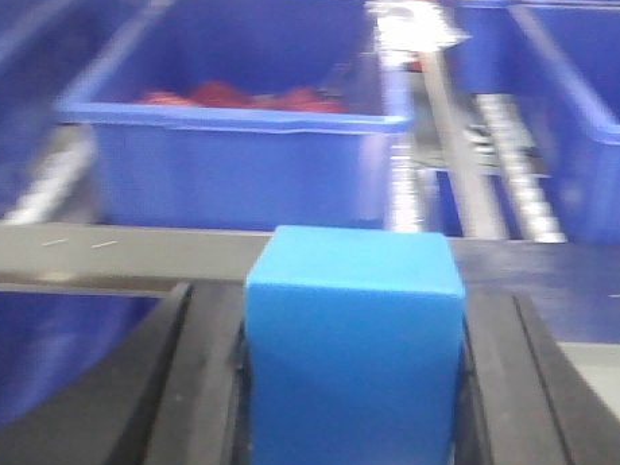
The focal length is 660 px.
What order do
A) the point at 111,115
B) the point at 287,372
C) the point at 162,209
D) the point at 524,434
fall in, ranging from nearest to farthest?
the point at 524,434, the point at 287,372, the point at 111,115, the point at 162,209

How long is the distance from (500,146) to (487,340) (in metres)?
0.941

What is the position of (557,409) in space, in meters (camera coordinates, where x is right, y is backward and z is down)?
(0.032, -0.087, 0.023)

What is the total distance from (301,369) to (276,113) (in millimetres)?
573

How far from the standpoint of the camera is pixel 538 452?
8.0 centimetres

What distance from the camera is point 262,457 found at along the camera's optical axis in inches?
4.59

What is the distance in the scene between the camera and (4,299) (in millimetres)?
1300

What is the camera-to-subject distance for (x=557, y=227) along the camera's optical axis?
2.613 feet

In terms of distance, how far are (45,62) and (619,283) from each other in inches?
29.78

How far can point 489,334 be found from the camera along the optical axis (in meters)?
0.103

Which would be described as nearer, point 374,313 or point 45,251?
point 374,313

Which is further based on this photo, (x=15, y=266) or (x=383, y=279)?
(x=15, y=266)

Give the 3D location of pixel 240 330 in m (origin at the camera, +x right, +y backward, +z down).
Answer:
(-0.011, -0.103, 0.015)

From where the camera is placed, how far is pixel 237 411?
93 millimetres

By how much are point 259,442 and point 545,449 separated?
0.168ft

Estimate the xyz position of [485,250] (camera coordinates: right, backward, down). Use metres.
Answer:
(0.185, -0.698, 0.019)

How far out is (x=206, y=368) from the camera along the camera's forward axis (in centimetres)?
9.6

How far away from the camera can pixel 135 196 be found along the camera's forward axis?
2.438ft

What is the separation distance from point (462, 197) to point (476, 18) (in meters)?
0.396

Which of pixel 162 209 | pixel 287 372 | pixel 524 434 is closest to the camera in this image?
pixel 524 434

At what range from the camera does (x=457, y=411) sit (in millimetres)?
105

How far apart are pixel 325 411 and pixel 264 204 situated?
24.81 inches
